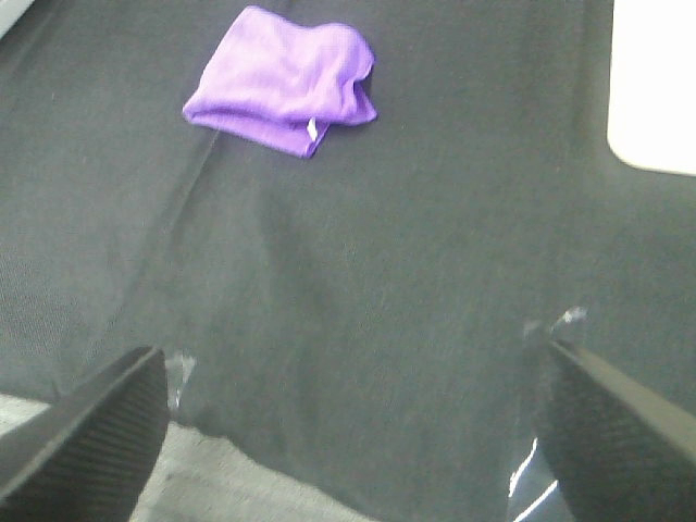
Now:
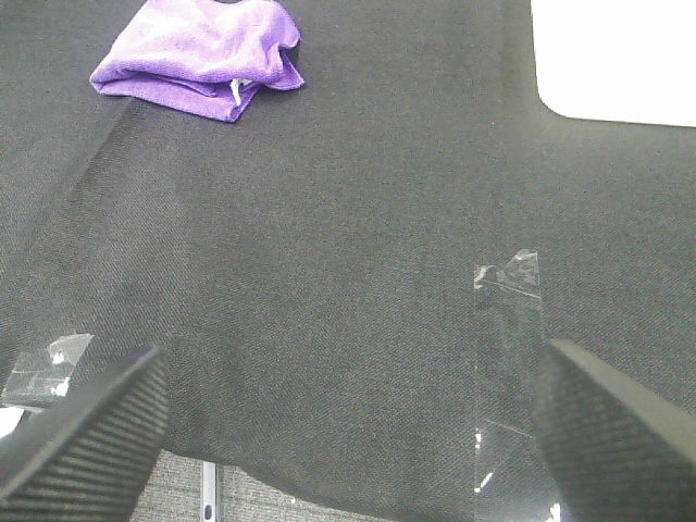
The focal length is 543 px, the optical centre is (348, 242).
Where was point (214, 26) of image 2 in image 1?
[293, 60]
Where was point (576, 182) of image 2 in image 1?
[633, 239]
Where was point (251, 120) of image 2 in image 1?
[325, 154]
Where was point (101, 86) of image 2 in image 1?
[192, 115]
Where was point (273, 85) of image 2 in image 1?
[347, 122]
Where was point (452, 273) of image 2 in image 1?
[503, 327]
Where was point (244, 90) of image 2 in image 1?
[319, 124]
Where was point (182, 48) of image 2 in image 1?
[264, 84]
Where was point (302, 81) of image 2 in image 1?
[375, 113]
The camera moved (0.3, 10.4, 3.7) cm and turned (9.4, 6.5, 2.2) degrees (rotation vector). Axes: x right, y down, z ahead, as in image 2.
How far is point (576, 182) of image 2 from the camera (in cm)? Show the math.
In image 1: (633, 239)
Lens distortion: small
Corrected for the turn = (633, 239) rotated by (-9.4, -6.5, -2.2) degrees = (562, 317)
Parallax in y = 317 - 182 = 135 px
Pixels from centre = 317 - 242 = 75 px
Depth = (focal length · move down - pixels from centre · move ahead) / parallax = (543 · 10.4 - 75 · 3.7) / 135 = (5647.2 - 277.5) / 135 = 5369.7 / 135 = 39.8 cm
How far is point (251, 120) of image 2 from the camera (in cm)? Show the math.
In image 1: (325, 154)
Lens distortion: small
Corrected for the turn = (325, 154) rotated by (-9.4, -6.5, -2.2) degrees = (262, 246)
Parallax in y = 246 - 120 = 126 px
Pixels from centre = 246 - 242 = 4 px
Depth = (focal length · move down - pixels from centre · move ahead) / parallax = (543 · 10.4 - 4 · 3.7) / 126 = (5647.2 - 14.8) / 126 = 5632.4 / 126 = 44.7 cm
